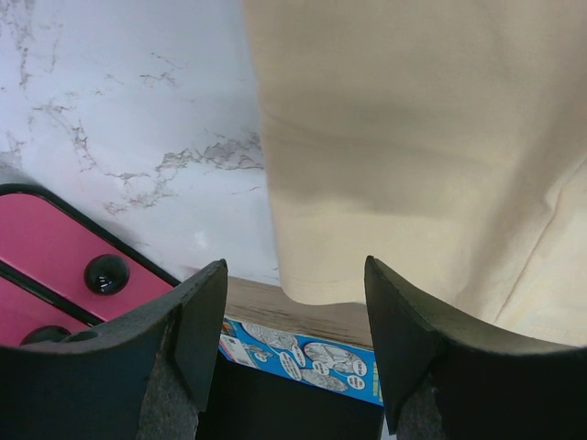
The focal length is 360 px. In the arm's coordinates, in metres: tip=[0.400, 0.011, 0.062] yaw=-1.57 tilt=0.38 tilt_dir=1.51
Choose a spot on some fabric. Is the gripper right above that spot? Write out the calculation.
Fabric: pixel (425, 127)
Spot straight below the gripper: (325, 201)
Offset right in the image ≈ 0.034 m
Offset up in the image ≈ 0.046 m
Image right, in the arm's axes = (cos(yaw), sin(yaw)) = (cos(-1.57), sin(-1.57)) = (0.001, -1.000)
Image up, in the arm's axes = (-sin(yaw), cos(yaw)) = (1.000, 0.001)
Move = offset right * image right + offset up * image up = 0.034 * (0.001, -1.000) + 0.046 * (1.000, 0.001) = (0.046, -0.034) m
Goal = tip + move = (0.400, 0.011) + (0.046, -0.034) = (0.446, -0.023) m
Length of the move = sqrt(0.046^2 + (-0.034)^2) = 0.057 m
Lined up (within 0.02 m)? 0.057 >= 0.02, so no
